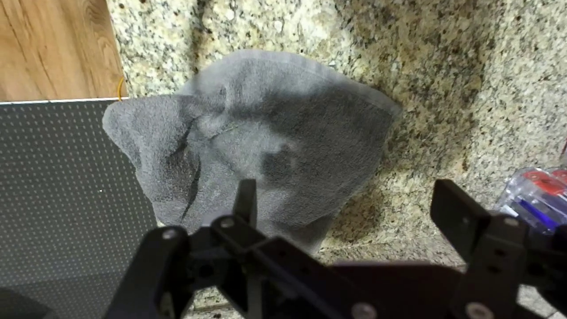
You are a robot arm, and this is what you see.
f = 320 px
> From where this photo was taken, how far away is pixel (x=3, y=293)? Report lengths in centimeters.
156.7 centimetres
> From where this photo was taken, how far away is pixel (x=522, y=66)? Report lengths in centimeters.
48.2 centimetres
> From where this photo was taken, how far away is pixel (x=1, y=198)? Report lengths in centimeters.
131.4 centimetres
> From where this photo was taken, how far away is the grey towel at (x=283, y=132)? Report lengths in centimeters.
40.8 centimetres
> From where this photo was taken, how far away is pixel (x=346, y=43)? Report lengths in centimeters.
40.4 centimetres
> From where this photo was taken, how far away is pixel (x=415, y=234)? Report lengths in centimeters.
63.4 centimetres
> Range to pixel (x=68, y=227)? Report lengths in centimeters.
145.9 centimetres
